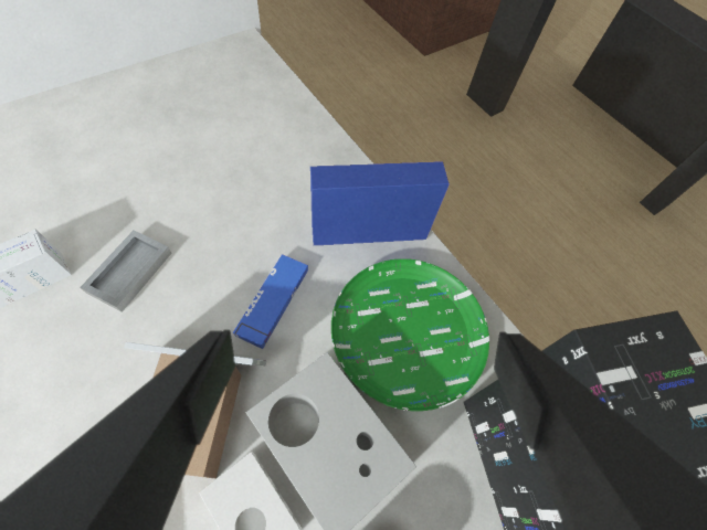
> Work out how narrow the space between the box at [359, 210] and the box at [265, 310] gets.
3.4 cm
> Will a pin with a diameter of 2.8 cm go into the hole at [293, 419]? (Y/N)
Y
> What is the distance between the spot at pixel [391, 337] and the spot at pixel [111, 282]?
33.4 cm
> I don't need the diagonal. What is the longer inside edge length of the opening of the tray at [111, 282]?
7.5 cm
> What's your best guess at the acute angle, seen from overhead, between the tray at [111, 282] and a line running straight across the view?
64 deg
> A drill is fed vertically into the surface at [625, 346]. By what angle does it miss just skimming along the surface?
90 deg
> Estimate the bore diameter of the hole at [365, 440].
1.6 cm
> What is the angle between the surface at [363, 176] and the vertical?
90 deg
